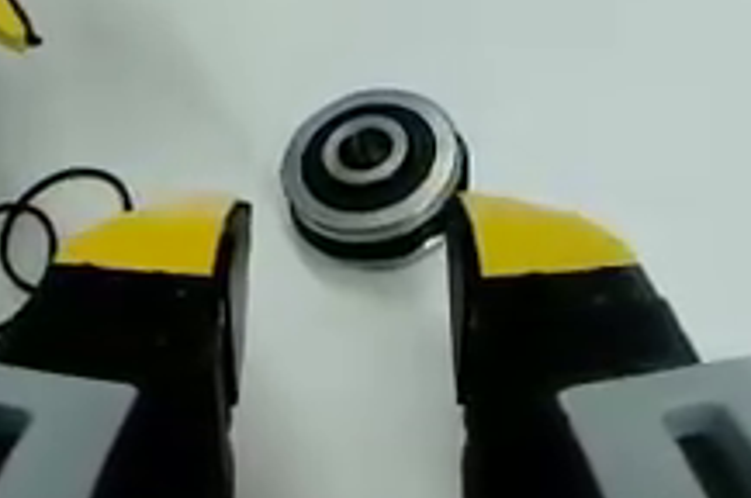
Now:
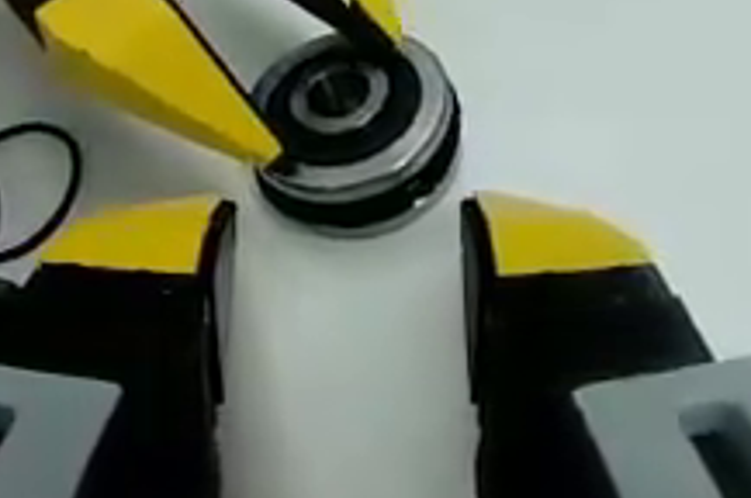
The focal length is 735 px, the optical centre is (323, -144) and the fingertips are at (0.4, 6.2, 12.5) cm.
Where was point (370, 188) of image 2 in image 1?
[392, 230]
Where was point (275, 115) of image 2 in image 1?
[309, 167]
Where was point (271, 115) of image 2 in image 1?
[306, 167]
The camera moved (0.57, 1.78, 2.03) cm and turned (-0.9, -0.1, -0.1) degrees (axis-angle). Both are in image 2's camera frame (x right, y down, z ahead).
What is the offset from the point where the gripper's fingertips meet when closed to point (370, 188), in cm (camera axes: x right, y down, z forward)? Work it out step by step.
Match in image 1: (392, 230)
Lens distortion: too large to triangulate
Depth ≈ 12.0 cm
Right of the camera ≈ 0.8 cm
Down from the camera ≈ 5.9 cm
Offset = (right, down, depth) − fingertips = (0.8, 5.9, 12.0) − (0.4, 6.2, 12.5) = (0.4, -0.3, -0.5) cm
Between the fingers? yes
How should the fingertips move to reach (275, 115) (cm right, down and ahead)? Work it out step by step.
Match in image 1: (309, 167)
Lens distortion: too large to triangulate
Depth ≈ 13.6 cm
Right of the camera ≈ -0.9 cm
Down from the camera ≈ 5.0 cm
Offset = (right, down, depth) − fingertips = (-0.9, 5.0, 13.6) − (0.4, 6.2, 12.5) = (-1.3, -1.2, 1.1) cm
Between the fingers? maybe
